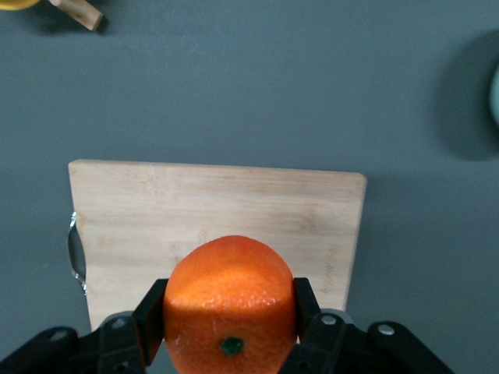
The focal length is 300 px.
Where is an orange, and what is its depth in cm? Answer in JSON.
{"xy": [229, 309], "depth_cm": 12.3}
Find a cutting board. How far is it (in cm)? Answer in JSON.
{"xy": [144, 213], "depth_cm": 34.8}
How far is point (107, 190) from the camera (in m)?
0.34
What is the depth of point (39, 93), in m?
0.32
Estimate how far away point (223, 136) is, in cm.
33.5
